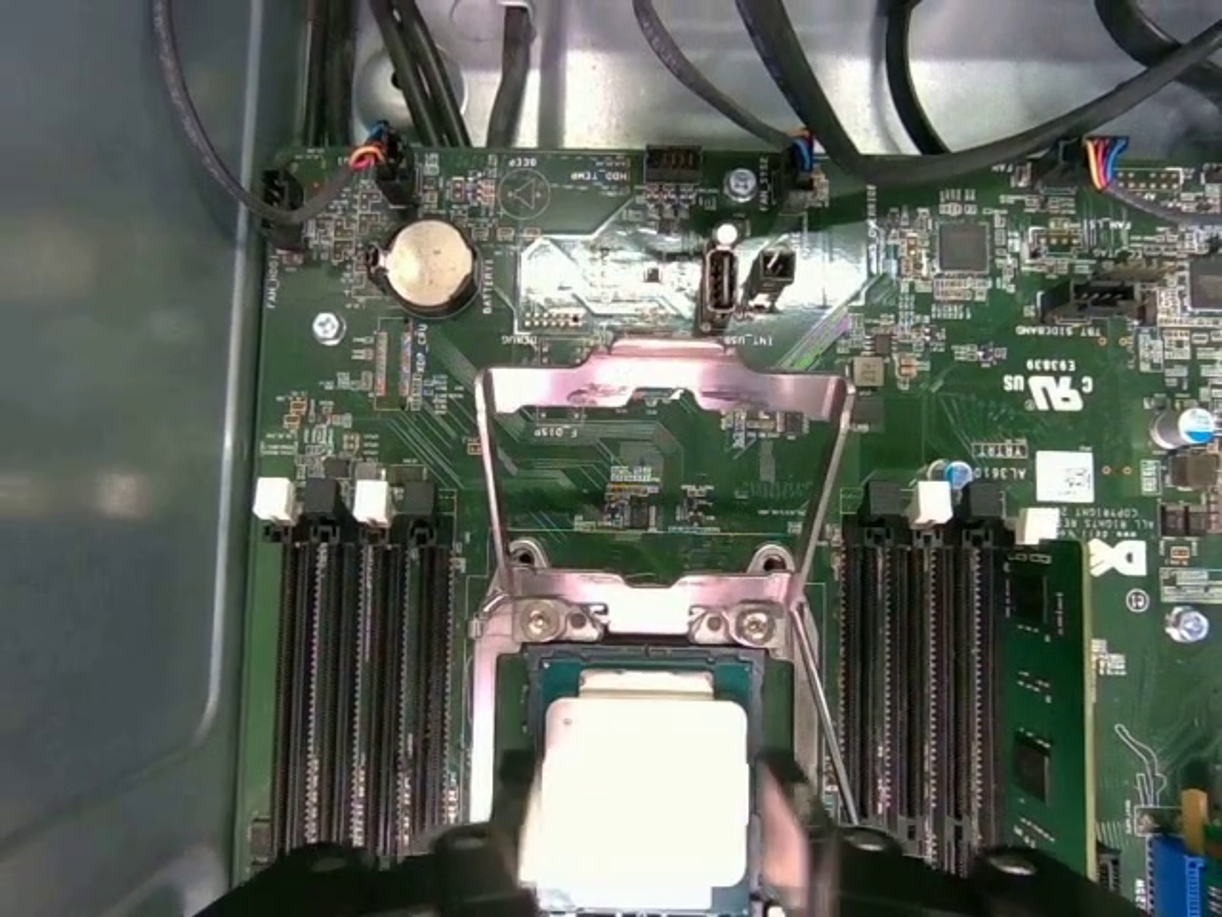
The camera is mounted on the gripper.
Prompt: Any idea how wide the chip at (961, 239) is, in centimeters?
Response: 1 cm

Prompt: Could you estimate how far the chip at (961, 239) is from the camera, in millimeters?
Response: 174 mm

